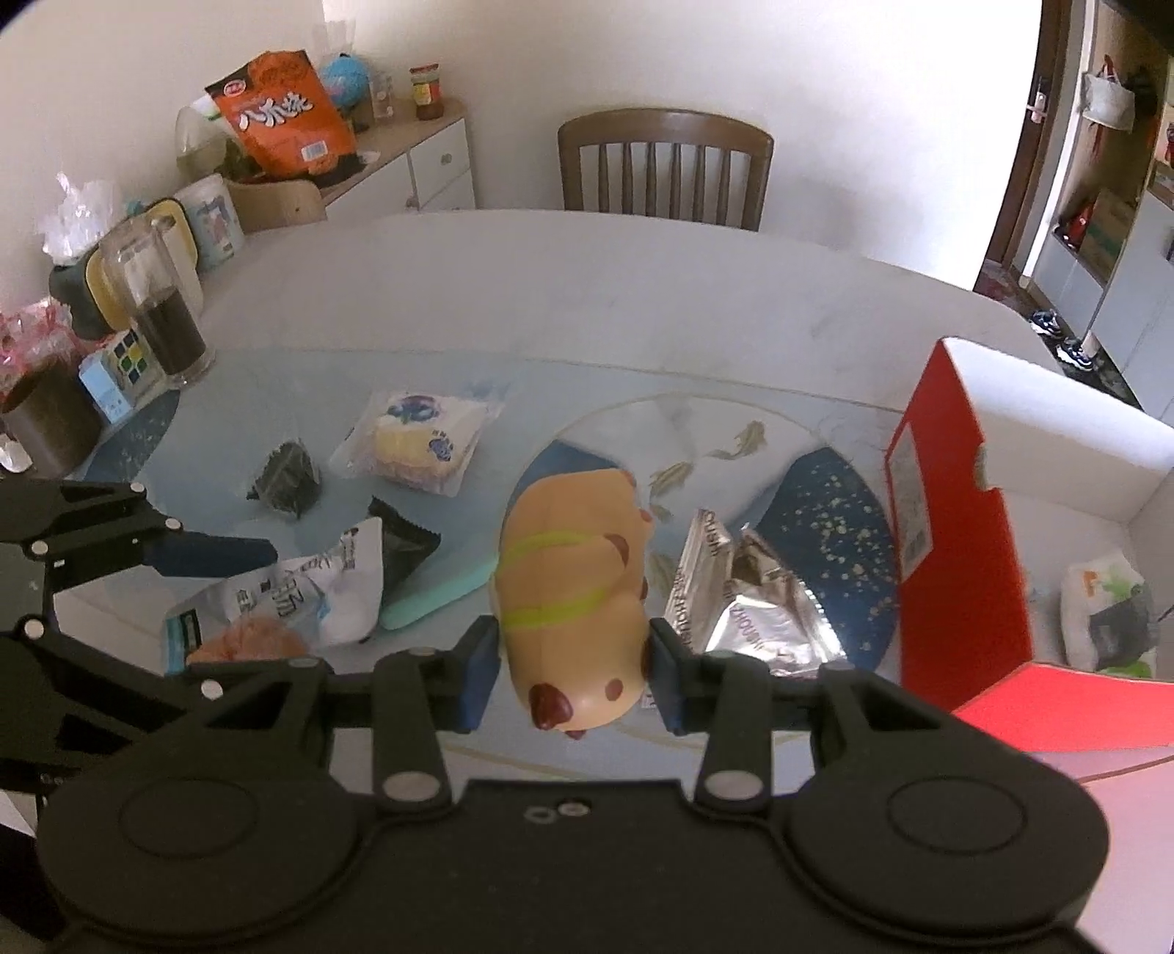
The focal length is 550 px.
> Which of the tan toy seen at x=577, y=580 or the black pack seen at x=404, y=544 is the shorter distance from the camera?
tan toy
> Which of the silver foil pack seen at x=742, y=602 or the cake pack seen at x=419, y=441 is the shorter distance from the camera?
silver foil pack
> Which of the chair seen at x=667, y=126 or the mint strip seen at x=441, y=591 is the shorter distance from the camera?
mint strip
